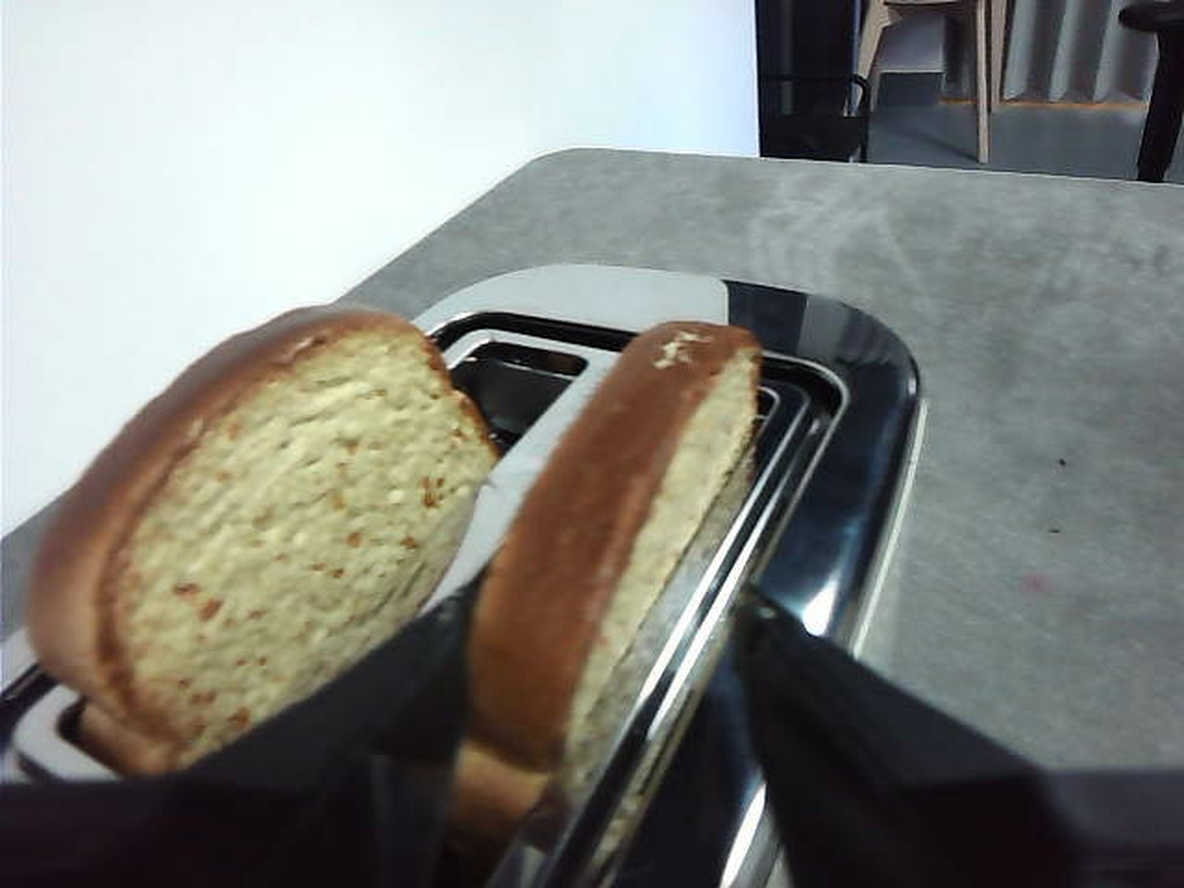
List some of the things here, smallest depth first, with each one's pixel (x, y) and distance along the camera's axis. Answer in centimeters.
- bread slice: [591, 546], 12.0 cm
- bread slice: [300, 491], 17.0 cm

